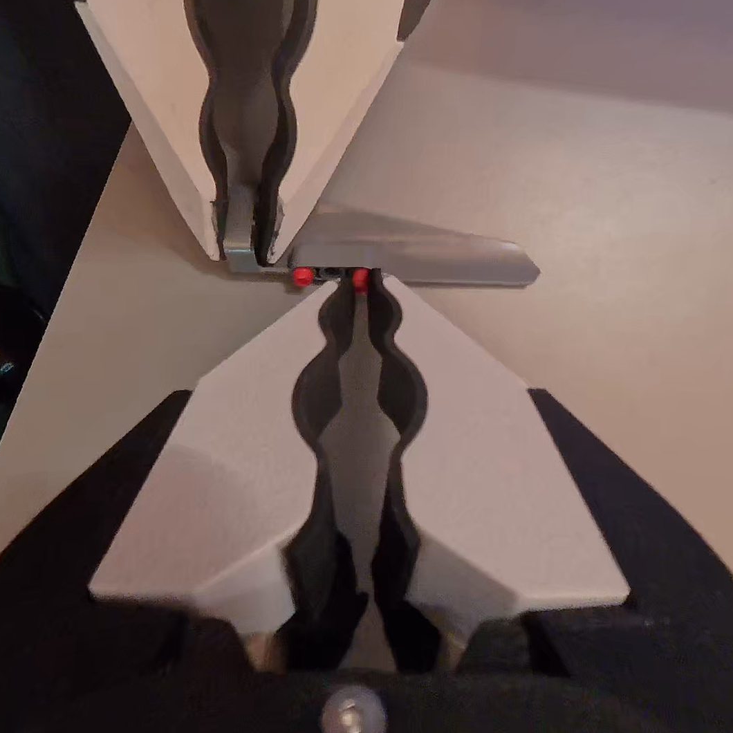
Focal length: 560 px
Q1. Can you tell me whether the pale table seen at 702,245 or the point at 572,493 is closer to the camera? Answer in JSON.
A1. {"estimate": "point at 572,493"}

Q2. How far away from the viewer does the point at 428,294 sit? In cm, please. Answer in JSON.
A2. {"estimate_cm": 15.9}

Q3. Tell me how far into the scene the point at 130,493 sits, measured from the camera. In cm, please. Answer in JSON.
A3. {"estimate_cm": 7.6}

